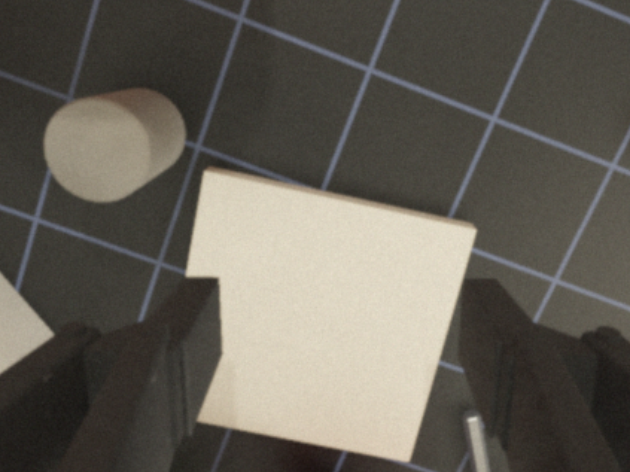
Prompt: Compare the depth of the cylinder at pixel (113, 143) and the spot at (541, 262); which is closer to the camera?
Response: The cylinder at pixel (113, 143).

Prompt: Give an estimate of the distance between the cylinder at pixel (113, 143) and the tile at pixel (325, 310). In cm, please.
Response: Roughly 9 cm.

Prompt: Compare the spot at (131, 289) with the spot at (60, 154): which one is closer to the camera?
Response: The spot at (60, 154).

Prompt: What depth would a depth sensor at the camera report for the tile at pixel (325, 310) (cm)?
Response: Roughly 21 cm.

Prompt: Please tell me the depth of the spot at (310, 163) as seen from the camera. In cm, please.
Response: Roughly 20 cm.

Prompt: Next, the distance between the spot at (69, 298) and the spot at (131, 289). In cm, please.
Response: Roughly 2 cm.

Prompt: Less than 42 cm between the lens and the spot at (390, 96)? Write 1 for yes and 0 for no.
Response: 1

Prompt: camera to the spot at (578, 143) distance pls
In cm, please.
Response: Roughly 19 cm.

